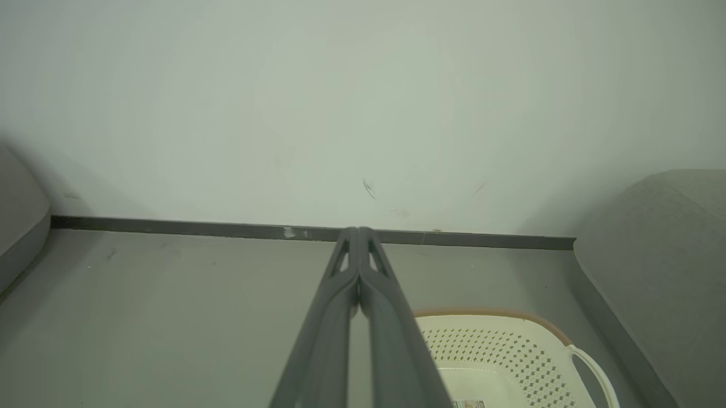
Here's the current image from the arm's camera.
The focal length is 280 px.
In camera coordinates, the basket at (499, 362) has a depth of 18in.
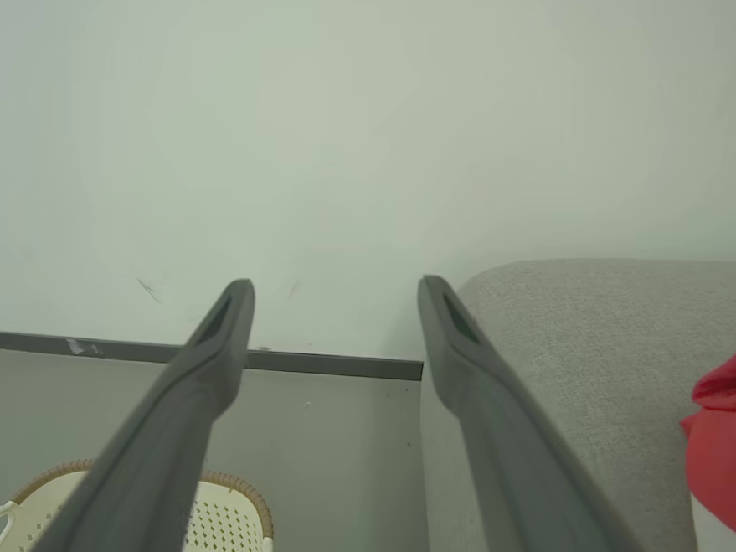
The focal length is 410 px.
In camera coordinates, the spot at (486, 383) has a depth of 3in.
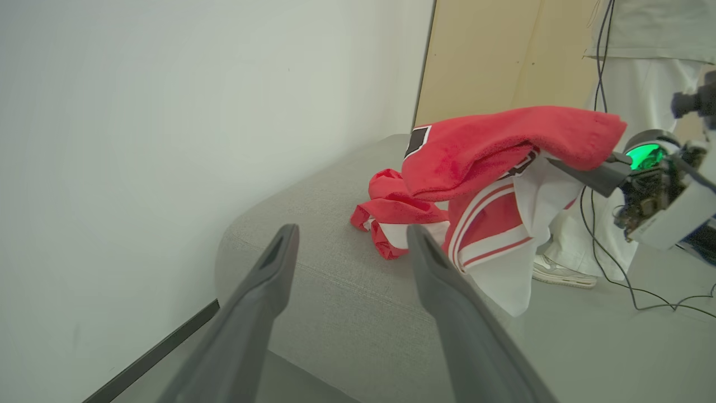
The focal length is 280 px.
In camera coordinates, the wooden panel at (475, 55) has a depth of 57in.
